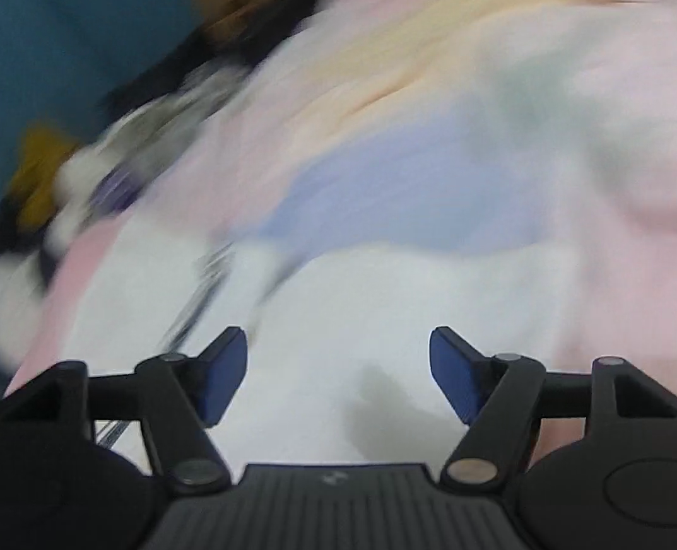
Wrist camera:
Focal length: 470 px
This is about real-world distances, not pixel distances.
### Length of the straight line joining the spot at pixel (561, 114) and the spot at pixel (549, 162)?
3.8cm

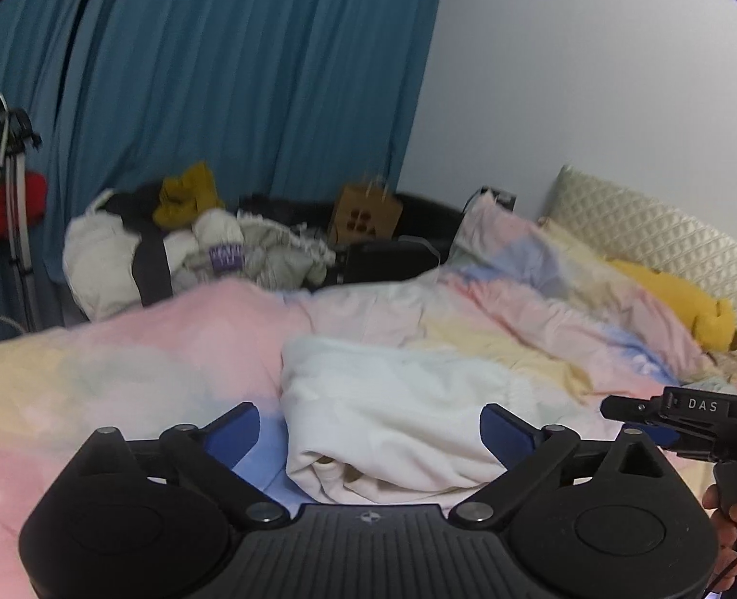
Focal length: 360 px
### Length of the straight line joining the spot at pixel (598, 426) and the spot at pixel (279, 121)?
162.4cm

